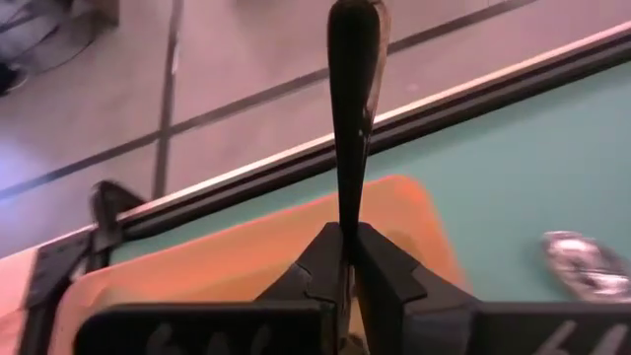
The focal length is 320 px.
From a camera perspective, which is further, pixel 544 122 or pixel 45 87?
pixel 45 87

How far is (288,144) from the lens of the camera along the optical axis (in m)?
1.390

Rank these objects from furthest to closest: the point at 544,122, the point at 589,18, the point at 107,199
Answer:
the point at 589,18
the point at 107,199
the point at 544,122

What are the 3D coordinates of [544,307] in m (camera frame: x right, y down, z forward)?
(0.026, 0.015, 0.036)

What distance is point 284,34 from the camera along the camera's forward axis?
72.19 inches

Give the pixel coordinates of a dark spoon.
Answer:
(347, 108)

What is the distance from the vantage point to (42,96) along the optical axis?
7.381 ft

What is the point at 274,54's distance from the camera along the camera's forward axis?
1.759 meters

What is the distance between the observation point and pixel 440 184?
26.5 centimetres

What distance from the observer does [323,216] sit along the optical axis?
0.775 ft

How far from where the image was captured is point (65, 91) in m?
2.198

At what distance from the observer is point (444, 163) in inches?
10.77

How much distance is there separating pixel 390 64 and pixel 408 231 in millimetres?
1467

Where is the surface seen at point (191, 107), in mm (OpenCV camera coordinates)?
(-678, -391, 1706)

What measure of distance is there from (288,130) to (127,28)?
6.226 feet

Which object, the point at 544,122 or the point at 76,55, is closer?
the point at 544,122

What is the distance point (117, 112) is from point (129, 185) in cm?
61.3

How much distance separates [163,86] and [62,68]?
115.8 cm
